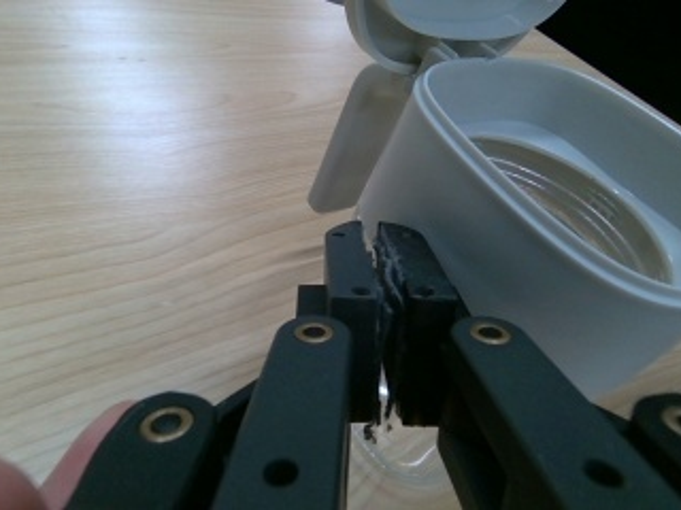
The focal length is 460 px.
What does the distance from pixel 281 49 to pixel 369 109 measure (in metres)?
0.208

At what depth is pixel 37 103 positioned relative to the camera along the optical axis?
0.696 ft

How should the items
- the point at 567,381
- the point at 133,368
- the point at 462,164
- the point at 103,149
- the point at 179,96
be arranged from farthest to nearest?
the point at 179,96 → the point at 103,149 → the point at 133,368 → the point at 462,164 → the point at 567,381

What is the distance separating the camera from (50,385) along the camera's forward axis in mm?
132

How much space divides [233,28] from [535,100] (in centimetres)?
26.3

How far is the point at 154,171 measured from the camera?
0.672 ft

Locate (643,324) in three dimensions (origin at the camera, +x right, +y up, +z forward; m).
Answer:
(0.051, -0.012, 0.080)

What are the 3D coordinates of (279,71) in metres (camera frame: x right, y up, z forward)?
(-0.040, 0.122, 0.302)

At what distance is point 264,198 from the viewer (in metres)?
0.214

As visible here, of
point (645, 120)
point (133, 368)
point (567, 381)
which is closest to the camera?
point (567, 381)

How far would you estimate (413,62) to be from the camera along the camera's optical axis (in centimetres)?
12.9

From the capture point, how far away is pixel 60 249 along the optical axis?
0.164 meters

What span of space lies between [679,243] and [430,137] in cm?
6.8

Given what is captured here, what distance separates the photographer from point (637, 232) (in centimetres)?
11.5

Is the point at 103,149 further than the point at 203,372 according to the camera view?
Yes

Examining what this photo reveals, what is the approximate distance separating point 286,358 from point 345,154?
0.111 m

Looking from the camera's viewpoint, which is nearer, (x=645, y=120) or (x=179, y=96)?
(x=645, y=120)

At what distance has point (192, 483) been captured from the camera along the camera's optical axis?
5.0 centimetres

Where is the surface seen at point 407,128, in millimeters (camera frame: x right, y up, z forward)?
(14, 26, 97)

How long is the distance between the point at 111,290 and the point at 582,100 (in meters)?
0.159

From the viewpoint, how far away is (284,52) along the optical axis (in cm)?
32.3

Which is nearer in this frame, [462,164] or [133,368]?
[462,164]

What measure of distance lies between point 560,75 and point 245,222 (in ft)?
0.426
